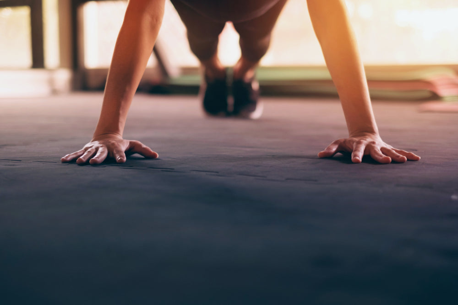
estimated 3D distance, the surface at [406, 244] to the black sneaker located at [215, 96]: 1265 mm
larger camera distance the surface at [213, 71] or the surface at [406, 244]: the surface at [213, 71]
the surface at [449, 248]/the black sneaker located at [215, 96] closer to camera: the surface at [449, 248]
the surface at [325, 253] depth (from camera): 661 mm
